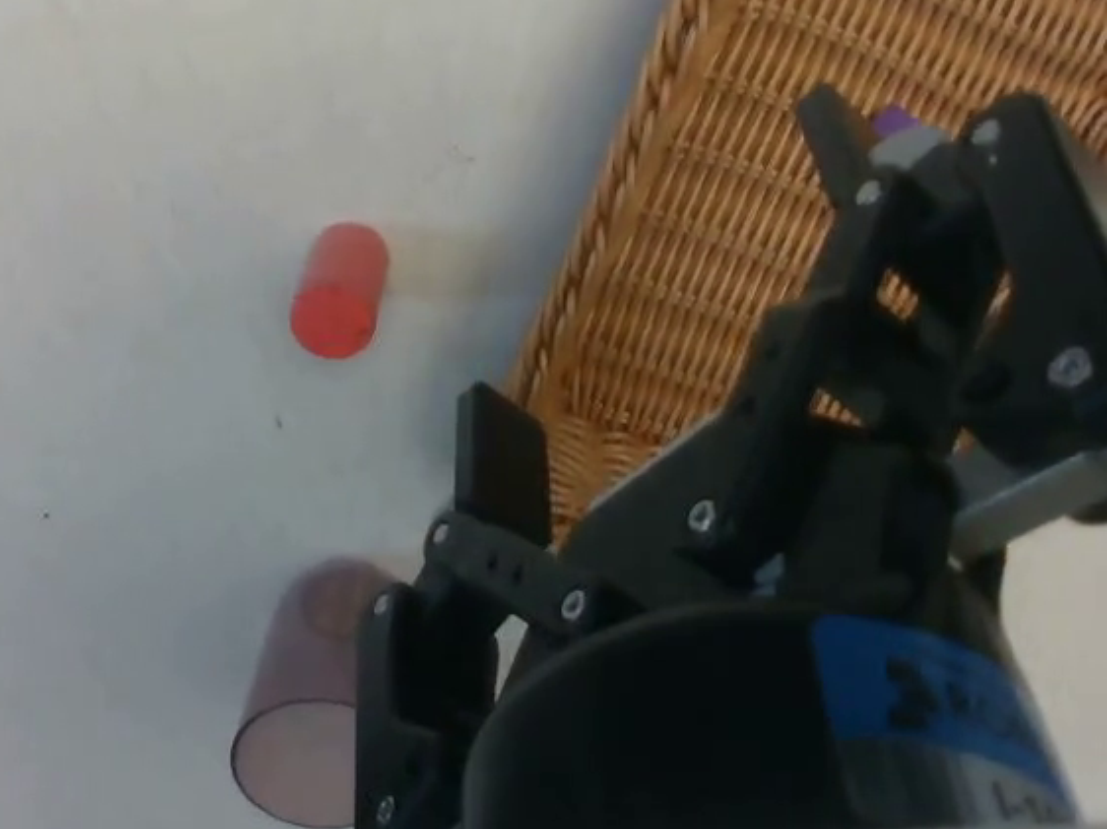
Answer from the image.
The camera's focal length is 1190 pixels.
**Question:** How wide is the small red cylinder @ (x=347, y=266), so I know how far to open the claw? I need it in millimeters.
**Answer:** 27

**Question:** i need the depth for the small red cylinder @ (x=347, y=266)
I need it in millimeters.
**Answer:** 413

